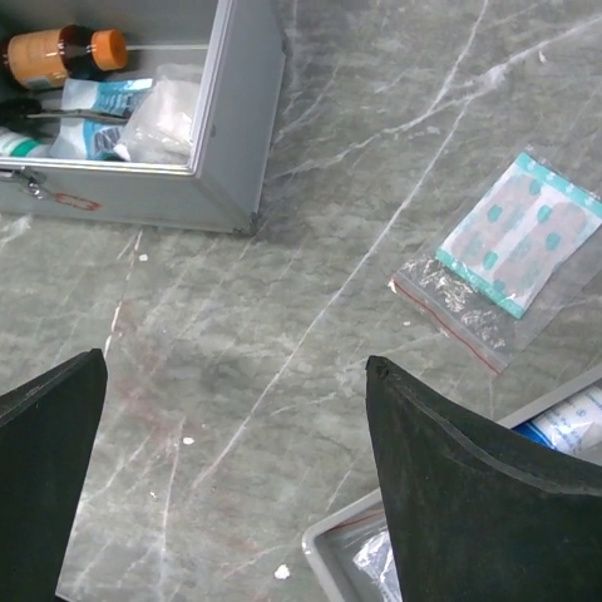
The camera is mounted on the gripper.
Under 0.7 meters from my fingertips to the black-handled scissors?
A. Yes
B. No
Answer:
A
Before grasping the orange cap, does the gripper need to go left?
A. Yes
B. No
Answer:
A
How far forward until the jaws are level with the orange cap?
A. 0.341 meters
B. 0.072 meters
C. 0.156 meters
Answer:
A
